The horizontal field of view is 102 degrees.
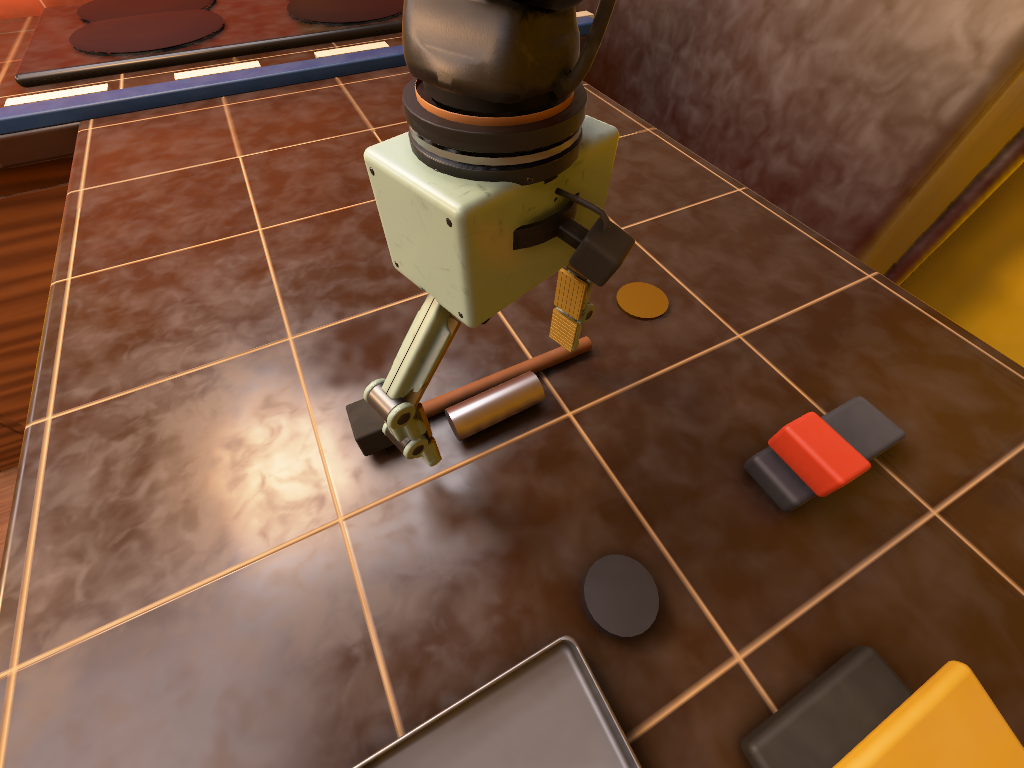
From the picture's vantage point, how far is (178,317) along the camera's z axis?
53.0 cm

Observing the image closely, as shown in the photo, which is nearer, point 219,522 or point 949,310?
point 219,522

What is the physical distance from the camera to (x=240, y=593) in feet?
1.141

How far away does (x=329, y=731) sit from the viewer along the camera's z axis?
0.975 ft

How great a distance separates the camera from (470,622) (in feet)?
1.105

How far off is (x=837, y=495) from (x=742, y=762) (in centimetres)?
24.7

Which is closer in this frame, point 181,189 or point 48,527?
point 48,527

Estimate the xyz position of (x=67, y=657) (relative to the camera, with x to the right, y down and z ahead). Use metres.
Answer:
(-0.345, 0.212, 0.321)

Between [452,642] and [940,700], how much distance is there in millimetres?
309

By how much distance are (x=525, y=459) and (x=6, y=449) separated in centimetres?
185.8

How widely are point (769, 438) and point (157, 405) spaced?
0.661 m

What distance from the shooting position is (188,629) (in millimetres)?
333

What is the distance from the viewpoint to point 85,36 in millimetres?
1042

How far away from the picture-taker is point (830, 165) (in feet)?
3.040

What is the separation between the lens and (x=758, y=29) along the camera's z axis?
953mm

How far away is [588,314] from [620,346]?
0.116 meters

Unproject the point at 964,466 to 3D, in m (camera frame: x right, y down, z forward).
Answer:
(0.459, 0.084, 0.420)

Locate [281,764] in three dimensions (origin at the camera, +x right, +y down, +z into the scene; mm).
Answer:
(-160, 264, 287)

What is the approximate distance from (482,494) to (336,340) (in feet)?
0.888

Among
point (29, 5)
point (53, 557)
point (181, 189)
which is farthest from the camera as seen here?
point (29, 5)

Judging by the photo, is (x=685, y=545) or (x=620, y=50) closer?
(x=685, y=545)

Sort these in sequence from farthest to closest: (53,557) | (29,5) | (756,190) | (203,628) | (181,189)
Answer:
(29,5)
(756,190)
(181,189)
(53,557)
(203,628)

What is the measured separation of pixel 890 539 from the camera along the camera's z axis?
37.7 cm
